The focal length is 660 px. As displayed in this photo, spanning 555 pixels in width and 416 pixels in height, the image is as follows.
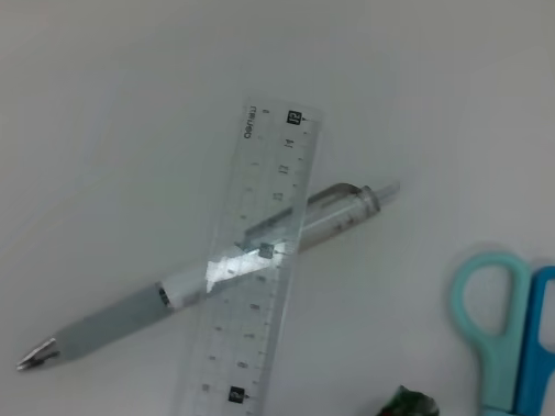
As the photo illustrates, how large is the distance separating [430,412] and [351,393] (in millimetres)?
33

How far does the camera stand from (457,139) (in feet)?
0.84

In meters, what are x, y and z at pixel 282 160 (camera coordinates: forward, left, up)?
(0.243, -0.002, 0.017)

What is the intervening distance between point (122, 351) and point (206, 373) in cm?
3.0

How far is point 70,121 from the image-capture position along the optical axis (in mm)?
257

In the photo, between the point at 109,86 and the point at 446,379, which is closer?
the point at 446,379

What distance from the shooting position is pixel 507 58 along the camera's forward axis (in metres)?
0.27

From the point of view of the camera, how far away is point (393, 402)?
0.20m

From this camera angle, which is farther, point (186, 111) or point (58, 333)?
point (186, 111)

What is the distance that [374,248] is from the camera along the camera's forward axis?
0.790ft

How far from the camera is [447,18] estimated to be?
273 mm

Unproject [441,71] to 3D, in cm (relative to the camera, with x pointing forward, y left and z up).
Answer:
(26.5, -6.4, 5.4)

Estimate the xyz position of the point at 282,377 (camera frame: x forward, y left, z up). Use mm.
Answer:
(227, -2, -58)

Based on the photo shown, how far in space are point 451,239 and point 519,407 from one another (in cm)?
6.1

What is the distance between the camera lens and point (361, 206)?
0.24m

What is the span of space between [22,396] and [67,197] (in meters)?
0.07

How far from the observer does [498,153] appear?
0.25 metres

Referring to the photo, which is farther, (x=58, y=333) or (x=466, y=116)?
(x=466, y=116)

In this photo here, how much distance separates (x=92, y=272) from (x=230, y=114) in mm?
79

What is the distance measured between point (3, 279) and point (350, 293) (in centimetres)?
12.3

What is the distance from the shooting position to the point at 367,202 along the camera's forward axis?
0.24 metres
